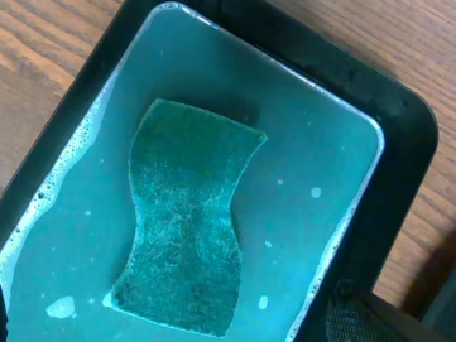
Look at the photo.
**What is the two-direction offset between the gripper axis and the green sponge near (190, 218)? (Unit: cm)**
1.2 centimeters to the right, then 5.0 centimeters down.

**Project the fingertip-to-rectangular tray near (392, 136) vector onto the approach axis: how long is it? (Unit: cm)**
16.1 centimeters.

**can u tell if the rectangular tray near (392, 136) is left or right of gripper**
Right.

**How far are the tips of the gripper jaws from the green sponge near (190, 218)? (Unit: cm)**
11.7 centimeters.

